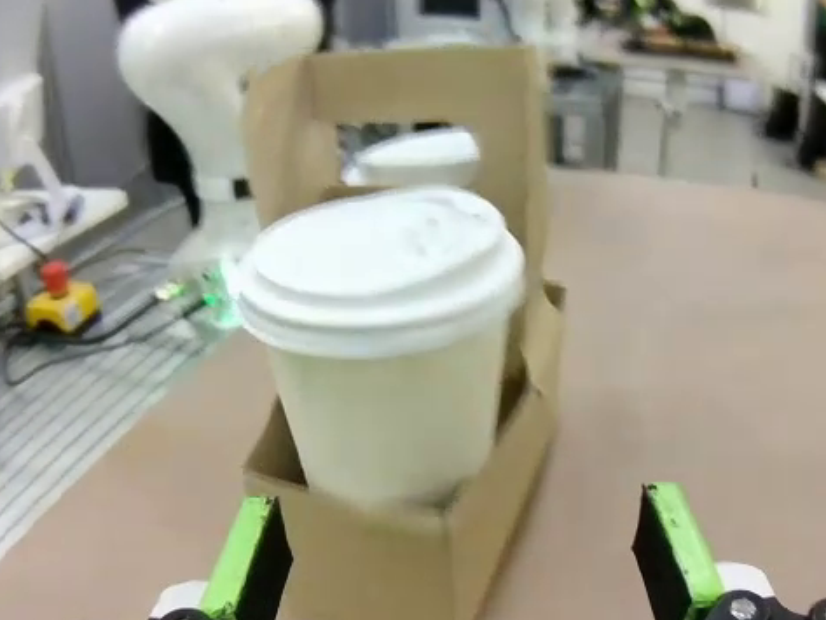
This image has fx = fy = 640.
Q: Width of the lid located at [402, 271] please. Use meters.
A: About 0.085 m
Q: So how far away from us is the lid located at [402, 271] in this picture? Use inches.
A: About 6.6 in
